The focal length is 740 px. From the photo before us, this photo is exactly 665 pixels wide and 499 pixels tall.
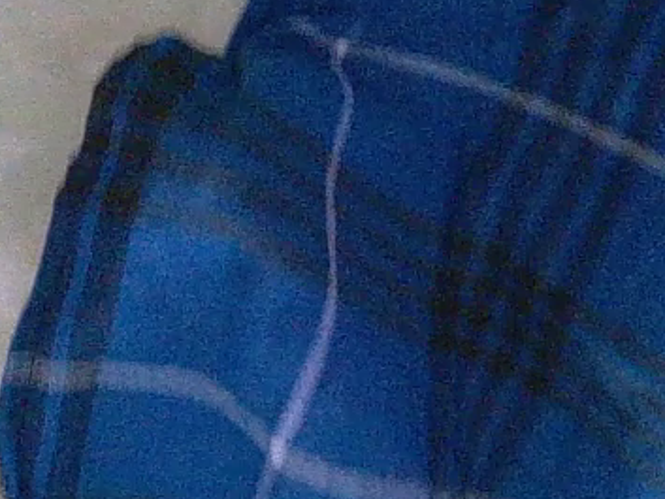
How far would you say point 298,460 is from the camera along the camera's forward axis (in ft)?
0.507

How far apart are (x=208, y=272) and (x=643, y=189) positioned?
0.095 meters

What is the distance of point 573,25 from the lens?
0.539 ft

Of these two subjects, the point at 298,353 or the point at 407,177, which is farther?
the point at 407,177

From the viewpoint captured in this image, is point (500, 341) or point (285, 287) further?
point (500, 341)

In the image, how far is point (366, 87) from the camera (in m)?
0.178

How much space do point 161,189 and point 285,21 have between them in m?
0.053

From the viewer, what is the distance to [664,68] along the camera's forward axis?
0.499 ft

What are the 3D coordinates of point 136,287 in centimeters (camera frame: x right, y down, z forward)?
(-4.0, 0.8, 15.4)

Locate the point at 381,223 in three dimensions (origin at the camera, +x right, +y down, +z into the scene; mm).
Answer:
(12, -6, 178)

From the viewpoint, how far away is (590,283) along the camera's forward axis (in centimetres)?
17.0

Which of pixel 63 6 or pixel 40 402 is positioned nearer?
pixel 40 402

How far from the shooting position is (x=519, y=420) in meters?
0.191

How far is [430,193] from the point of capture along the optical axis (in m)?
0.183

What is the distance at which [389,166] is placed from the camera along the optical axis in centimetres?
17.9

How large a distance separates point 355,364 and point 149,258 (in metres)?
0.049

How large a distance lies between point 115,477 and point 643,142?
0.449 feet

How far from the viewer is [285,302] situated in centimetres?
15.6

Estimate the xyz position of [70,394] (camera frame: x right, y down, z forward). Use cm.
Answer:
(-5.4, 3.0, 15.4)

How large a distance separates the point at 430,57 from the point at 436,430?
90 millimetres

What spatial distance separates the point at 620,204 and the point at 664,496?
0.071m
